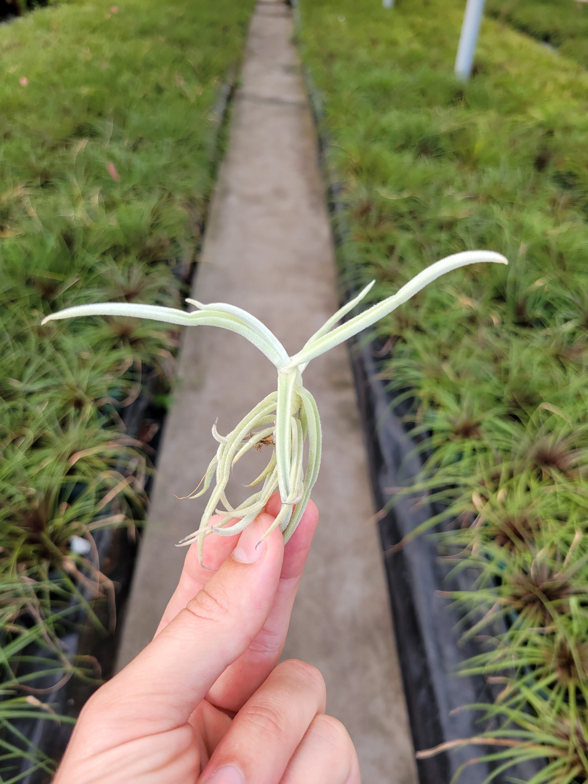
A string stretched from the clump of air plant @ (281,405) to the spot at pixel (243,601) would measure 0.051 m.
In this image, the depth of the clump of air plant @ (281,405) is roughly 0.125 m.
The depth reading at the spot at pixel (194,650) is 0.122 m.
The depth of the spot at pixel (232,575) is 0.134 m.
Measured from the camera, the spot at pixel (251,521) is 0.139 m away.
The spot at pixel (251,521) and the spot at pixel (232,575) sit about 0.014 m from each other.
